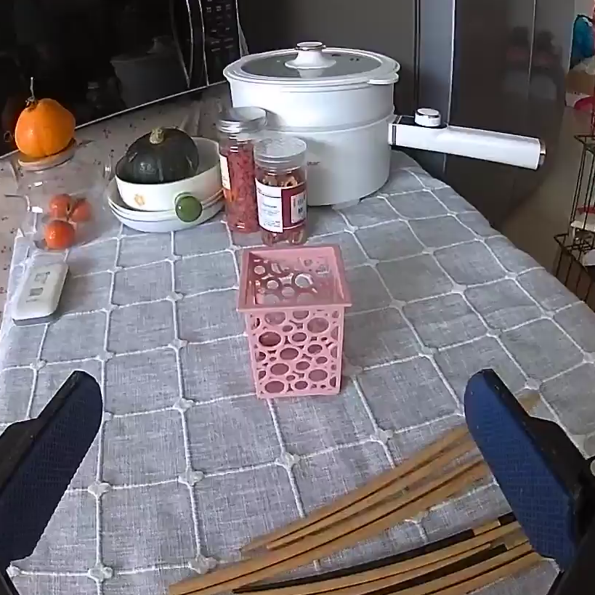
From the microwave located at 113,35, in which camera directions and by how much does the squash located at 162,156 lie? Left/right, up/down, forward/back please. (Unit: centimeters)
Right: 9.9 cm, down: 19.9 cm, back: 3.6 cm.
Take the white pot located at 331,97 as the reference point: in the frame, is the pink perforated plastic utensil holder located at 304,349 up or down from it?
Down.
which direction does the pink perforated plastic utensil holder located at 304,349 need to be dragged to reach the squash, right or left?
Left.
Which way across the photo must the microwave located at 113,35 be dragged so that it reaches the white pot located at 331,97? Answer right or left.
Right.
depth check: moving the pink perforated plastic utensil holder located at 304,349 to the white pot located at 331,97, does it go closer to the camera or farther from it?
Farther.
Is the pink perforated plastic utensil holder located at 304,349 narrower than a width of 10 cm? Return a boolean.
True
